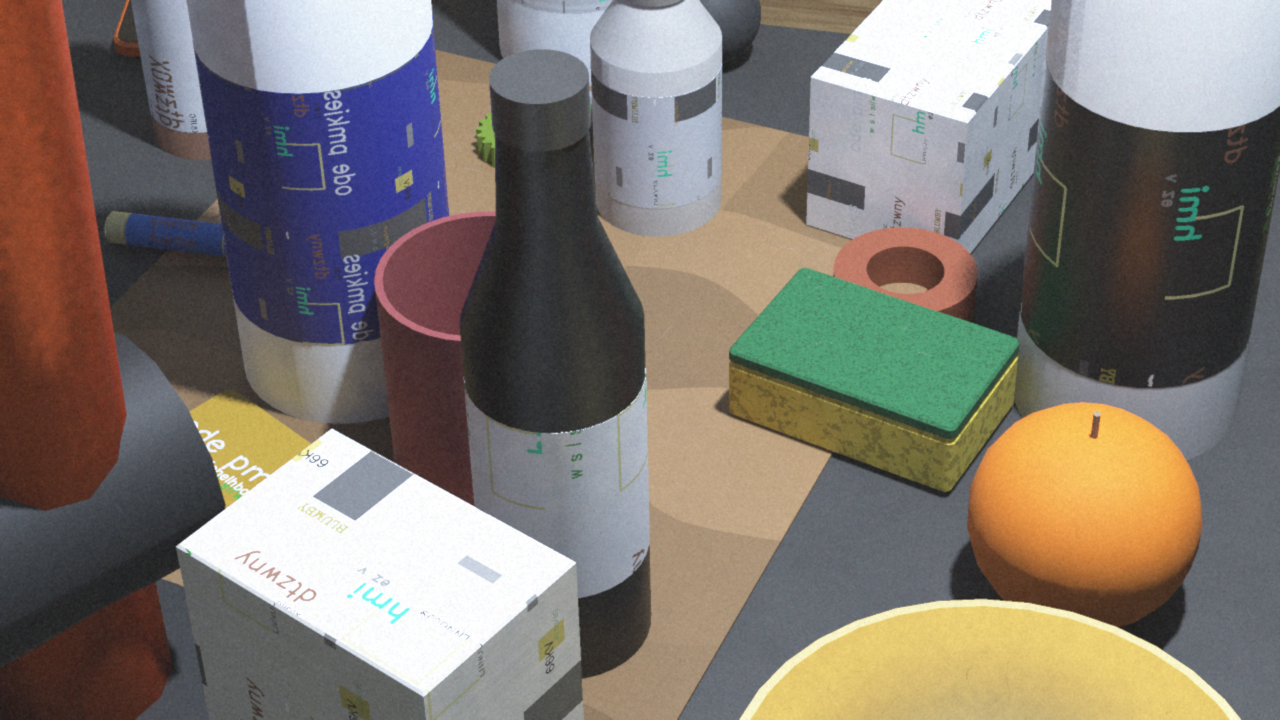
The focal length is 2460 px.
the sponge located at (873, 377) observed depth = 0.933 meters
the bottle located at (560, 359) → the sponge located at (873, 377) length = 0.198 meters
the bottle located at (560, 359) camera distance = 0.771 meters
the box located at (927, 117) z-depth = 0.996 meters
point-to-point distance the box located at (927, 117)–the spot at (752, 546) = 0.202 meters
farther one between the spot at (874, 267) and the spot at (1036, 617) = The spot at (874, 267)
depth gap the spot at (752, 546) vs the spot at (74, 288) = 0.218 meters
